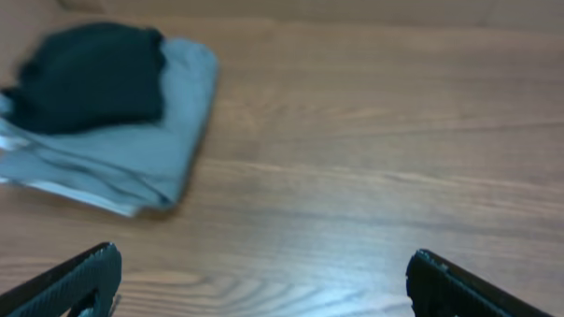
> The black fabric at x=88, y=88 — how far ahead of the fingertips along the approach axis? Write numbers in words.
twenty-eight centimetres
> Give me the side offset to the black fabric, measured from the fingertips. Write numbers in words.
left twenty-one centimetres
